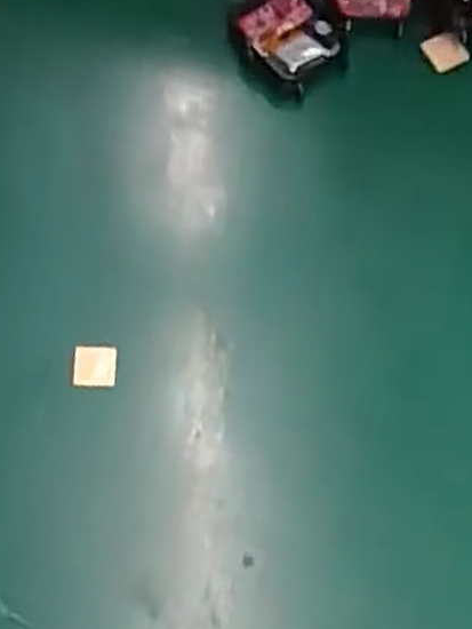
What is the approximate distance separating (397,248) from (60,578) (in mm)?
276

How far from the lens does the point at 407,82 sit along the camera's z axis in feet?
1.455

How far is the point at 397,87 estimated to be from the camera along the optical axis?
1.473ft

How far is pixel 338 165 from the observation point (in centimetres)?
50.2

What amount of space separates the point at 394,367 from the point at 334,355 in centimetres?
3.7

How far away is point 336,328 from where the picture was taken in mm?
559

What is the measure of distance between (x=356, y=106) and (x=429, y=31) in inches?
2.39

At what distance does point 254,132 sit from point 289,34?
113 mm

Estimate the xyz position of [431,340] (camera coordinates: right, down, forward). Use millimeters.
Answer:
(108, 16, 530)

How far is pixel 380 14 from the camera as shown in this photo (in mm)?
415

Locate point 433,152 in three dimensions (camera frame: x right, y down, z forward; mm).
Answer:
(93, -75, 466)

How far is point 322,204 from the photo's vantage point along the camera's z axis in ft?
1.723

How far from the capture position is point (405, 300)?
52.6 centimetres

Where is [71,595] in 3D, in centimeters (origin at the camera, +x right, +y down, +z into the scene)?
(-5.9, 10.0, 31.5)

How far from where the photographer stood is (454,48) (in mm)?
416

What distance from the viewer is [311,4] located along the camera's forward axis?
16.10 inches
